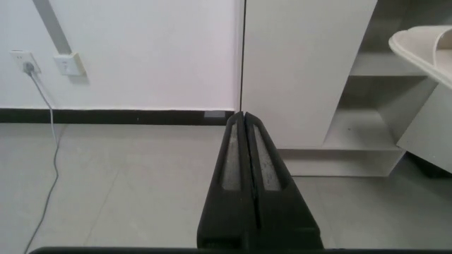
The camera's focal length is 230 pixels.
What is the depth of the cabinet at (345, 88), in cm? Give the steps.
Actual size: about 47.5 cm
Edge pixels: (242, 88), (435, 88)
Size in pixels = 435 - 242 = 193 px
Distance from the camera = focal length * actual size / size in pixels = 230 * 47.5 / 193 = 56.6 cm
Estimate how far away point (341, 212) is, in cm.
70.8
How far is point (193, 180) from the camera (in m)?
0.776
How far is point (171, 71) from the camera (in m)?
0.824
